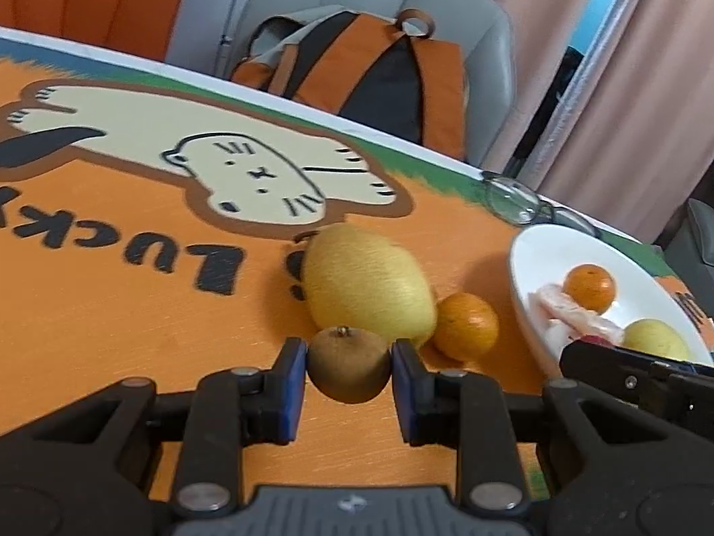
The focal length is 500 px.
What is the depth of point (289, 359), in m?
0.123
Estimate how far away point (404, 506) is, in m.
0.058
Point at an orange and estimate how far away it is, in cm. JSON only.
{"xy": [466, 326], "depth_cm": 26.6}
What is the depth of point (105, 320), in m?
0.218
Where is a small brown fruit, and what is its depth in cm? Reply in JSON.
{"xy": [347, 365], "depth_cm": 13.5}
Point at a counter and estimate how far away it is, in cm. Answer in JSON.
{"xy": [19, 308], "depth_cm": 20.0}
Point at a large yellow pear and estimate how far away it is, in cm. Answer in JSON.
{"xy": [369, 285], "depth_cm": 23.0}
